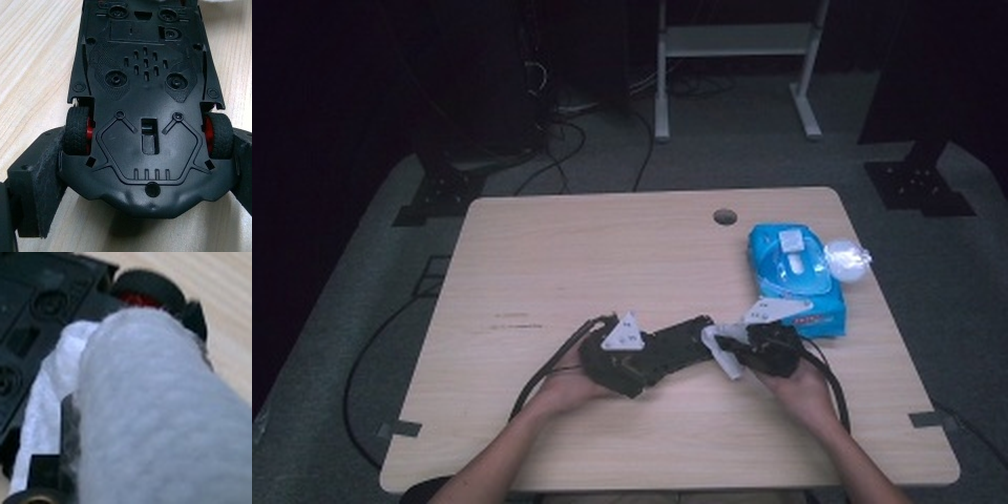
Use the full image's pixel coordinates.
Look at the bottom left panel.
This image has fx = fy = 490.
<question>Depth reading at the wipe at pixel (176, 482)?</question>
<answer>6.7 cm.</answer>
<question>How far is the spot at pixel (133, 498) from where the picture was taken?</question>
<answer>6.7 cm.</answer>
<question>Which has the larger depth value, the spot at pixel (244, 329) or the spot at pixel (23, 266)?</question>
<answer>The spot at pixel (244, 329).</answer>
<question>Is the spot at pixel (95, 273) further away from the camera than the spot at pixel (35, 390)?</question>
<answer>Yes.</answer>
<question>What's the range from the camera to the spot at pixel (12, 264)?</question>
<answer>14.8 cm.</answer>
